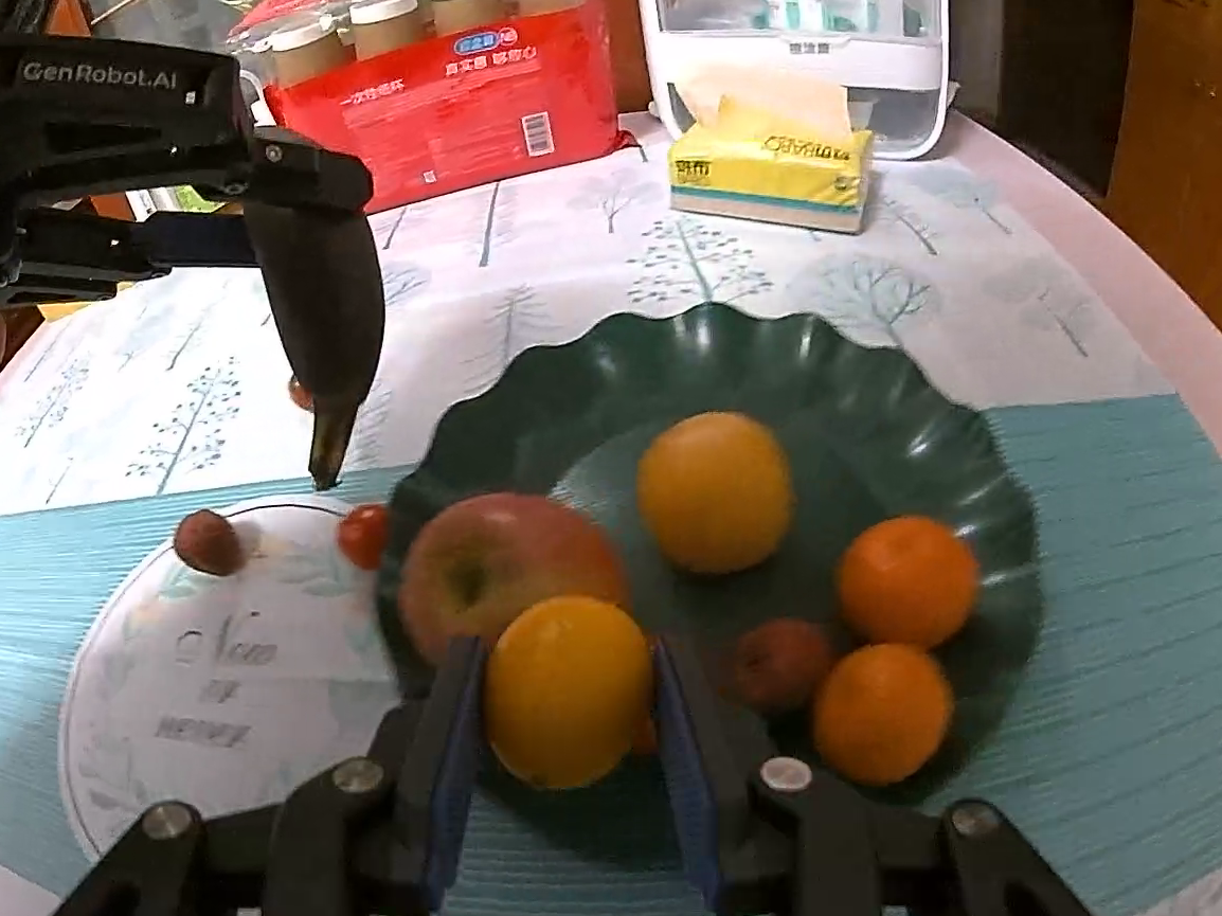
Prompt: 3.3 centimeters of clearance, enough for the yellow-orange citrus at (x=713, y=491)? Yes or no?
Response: No

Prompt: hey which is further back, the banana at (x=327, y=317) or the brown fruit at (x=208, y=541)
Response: The brown fruit is deeper.

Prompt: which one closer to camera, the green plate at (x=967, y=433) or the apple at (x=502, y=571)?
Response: The apple, by the look of it.

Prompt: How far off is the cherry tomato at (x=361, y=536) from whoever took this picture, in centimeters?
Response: Its depth is about 24.9 centimeters.

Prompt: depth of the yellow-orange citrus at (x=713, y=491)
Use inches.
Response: It's about 7.8 inches away.

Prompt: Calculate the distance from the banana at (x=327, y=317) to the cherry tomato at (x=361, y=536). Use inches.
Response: That's roughly 4.4 inches.

